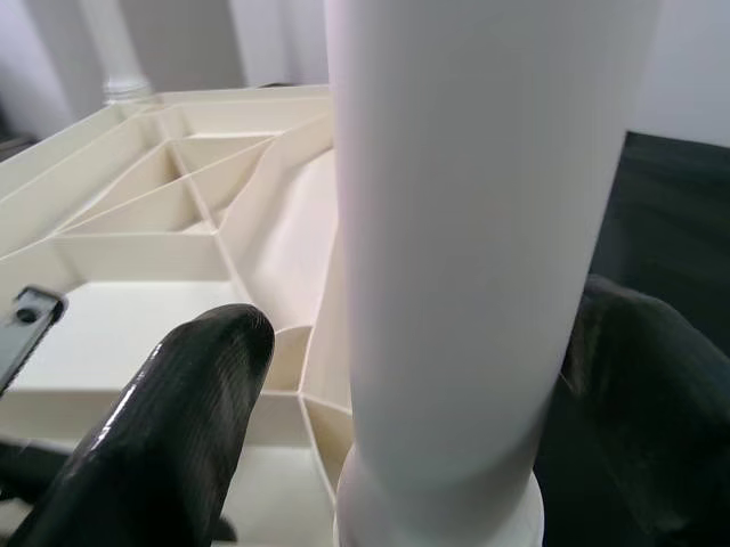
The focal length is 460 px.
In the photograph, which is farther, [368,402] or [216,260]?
[216,260]

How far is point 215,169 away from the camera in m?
0.350

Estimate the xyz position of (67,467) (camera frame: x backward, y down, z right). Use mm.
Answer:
(-57, 25, -37)

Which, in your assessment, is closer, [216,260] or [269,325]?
[269,325]

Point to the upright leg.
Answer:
(479, 251)

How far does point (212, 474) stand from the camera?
6.5cm

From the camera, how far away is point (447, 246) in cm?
5.4

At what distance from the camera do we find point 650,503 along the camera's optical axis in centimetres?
6.4

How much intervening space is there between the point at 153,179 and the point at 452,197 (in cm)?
36.4

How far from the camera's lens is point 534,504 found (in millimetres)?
85

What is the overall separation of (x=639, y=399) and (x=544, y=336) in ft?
0.064

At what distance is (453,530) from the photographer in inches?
3.02

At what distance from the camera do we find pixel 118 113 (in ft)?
1.573

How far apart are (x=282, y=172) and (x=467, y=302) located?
1.117ft

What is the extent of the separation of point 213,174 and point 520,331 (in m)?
0.326

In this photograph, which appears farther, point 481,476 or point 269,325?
point 269,325

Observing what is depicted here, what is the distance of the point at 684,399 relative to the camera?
0.061 m

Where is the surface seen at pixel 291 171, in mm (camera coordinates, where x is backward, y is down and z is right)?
(-386, -81, -61)
